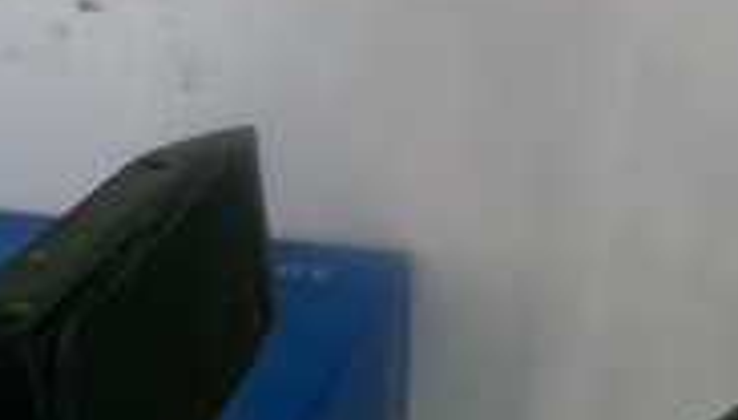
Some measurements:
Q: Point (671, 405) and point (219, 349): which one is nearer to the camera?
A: Point (219, 349)
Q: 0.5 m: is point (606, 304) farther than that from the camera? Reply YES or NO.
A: NO
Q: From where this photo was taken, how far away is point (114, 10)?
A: 0.310 m
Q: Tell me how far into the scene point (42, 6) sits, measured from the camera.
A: 0.316 m
